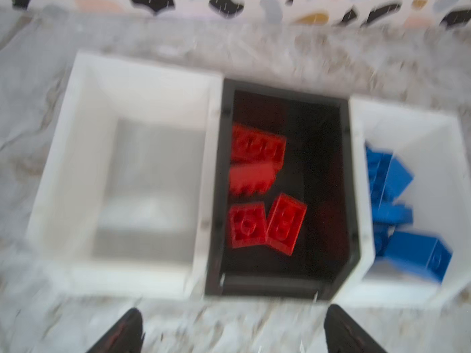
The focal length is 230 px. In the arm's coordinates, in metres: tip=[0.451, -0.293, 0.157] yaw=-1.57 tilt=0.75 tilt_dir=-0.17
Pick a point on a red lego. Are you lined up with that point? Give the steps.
Red lego: at (287, 213)
Where the gripper would land if it went straight down: (211, 292)
Offset right in the image ≈ 0.080 m
Offset up in the image ≈ 0.068 m
Image right, in the arm's axes = (cos(yaw), sin(yaw)) = (cos(-1.57), sin(-1.57)) = (0.001, -1.000)
Image up, in the arm's axes = (-sin(yaw), cos(yaw)) = (1.000, 0.001)
Move = offset right * image right + offset up * image up = 0.080 * (0.001, -1.000) + 0.068 * (1.000, 0.001) = (0.068, -0.080) m
Goal = tip + move = (0.451, -0.293) + (0.068, -0.080) = (0.519, -0.373) m
Length of the move = sqrt(0.068^2 + (-0.080)^2) = 0.105 m
Lined up (within 0.02 m)? 0.105 >= 0.02, so no
